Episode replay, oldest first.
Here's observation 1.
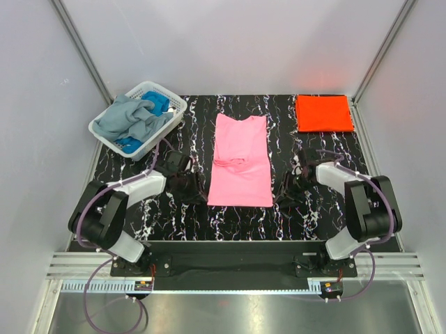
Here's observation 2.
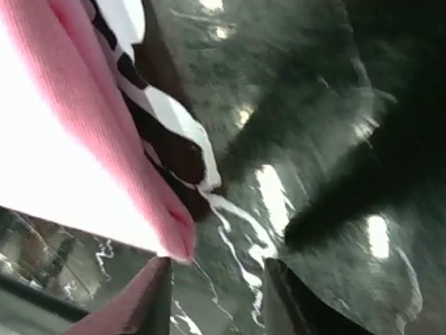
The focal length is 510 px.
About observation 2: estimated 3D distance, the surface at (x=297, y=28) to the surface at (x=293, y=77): 1.1cm
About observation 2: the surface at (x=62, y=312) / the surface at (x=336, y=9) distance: 34.2cm
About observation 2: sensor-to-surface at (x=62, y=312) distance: 37.0cm
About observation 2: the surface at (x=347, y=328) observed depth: 9.0cm
